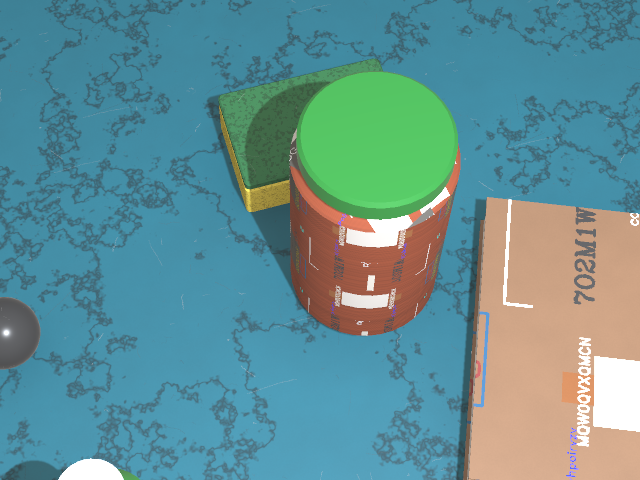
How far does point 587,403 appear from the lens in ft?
2.152

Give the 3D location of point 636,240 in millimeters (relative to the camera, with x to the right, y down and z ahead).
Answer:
(180, 0, 702)

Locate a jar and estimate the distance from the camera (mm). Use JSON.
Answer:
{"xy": [370, 200], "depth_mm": 571}

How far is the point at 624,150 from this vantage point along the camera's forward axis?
76.3cm

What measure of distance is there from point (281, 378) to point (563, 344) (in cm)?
15.7

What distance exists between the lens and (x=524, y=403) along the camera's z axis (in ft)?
2.150

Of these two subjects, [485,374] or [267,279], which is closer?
[485,374]

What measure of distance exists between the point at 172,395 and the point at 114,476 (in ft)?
0.530

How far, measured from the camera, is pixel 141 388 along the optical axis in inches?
27.02

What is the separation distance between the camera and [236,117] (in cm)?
72.9

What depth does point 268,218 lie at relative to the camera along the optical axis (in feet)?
2.418

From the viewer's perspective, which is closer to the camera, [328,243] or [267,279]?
[328,243]

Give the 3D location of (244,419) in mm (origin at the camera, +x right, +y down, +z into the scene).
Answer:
(-42, 99, 679)

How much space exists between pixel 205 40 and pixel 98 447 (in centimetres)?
27.7

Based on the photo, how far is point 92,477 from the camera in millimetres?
523

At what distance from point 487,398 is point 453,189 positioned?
126 mm

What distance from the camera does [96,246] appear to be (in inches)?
28.61

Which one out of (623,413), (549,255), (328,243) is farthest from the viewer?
(549,255)
